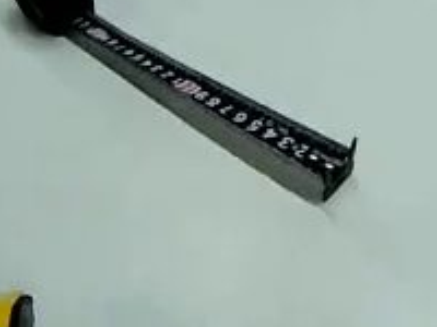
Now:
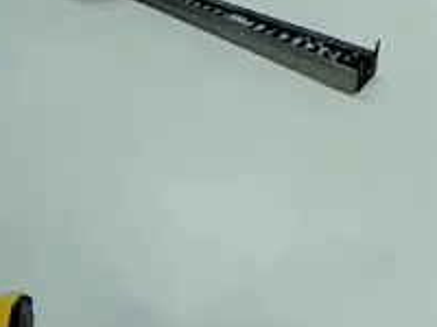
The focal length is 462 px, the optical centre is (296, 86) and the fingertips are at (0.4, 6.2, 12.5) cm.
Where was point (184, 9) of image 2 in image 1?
[134, 68]
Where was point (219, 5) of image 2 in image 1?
[172, 66]
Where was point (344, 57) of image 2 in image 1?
[312, 152]
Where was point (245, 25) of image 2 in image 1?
[197, 96]
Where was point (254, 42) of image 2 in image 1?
[203, 121]
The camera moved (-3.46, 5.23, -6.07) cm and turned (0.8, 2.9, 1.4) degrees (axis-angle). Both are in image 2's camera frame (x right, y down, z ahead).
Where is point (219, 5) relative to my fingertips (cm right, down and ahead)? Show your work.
In image 1: (172, 66)
Lens distortion: small
With the camera's turn undone = (172, 66) rotated by (-0.8, -2.9, -1.4) degrees = (146, 76)
Shift in x = 146 - 219 = -73 px
Pixels from centre = 146 - 296 = -150 px
Depth = (focal length × move right - pixels from centre × move ahead) / shift = (462 × (-3.46) - (-150) × (-6.07)) / (-73) = (-1598.52 - 910.5) / (-73) = -2509.02 / (-73) = 34.4 cm
Right of the camera ≈ -5.9 cm
Down from the camera ≈ -6.1 cm
Offset = (right, down, depth) - fingertips = (-5.9, -6.1, 34.4) - (0.4, 6.2, 12.5) = (-6.3, -12.3, 21.9) cm
Between the fingers? no
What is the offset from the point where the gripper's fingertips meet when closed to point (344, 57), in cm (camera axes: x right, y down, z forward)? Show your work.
In image 1: (312, 152)
Lens distortion: small
With the camera's turn undone = (312, 152) rotated by (-0.8, -2.9, -1.4) degrees = (290, 158)
Shift in y = 158 - 57 = 101 px
Pixels from centre = 158 - 86 = 72 px
Depth = (focal length × move down - pixels from centre × move ahead) / shift = (462 × 5.23 - 72 × (-6.07)) / 101 = (2416.26 - (-437.04)) / 101 = 2853.3 / 101 = 28.3 cm
Right of the camera = (x - centre x) × depth / focal length = (344 - 296) × 28.3 / 462 = 2.9 cm
Down from the camera = (y - centre y) × depth / focal length = (57 - 86) × 28.3 / 462 = -1.8 cm
Offset = (right, down, depth) - fingertips = (2.9, -1.8, 28.3) - (0.4, 6.2, 12.5) = (2.5, -8.0, 15.8) cm
Between the fingers? no
